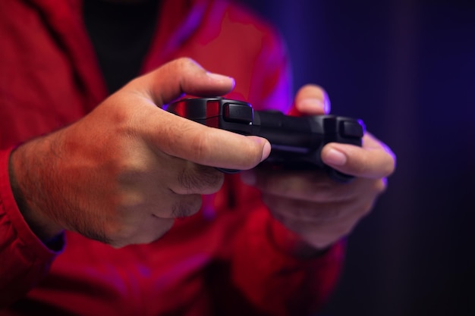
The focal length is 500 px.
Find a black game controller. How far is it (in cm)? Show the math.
Position in the image: (276, 130)
Edge pixels: (168, 104), (360, 145)
Span in the image = √((360 - 168)² + (145 - 104)²) = 196 px
Actual span ≈ 14.0 cm
Depth = focal length × actual span / span in the image = 500 × 14.0 / 196 = 35.7 cm
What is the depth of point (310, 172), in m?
0.413
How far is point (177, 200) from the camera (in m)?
0.341
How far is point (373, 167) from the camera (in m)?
0.391
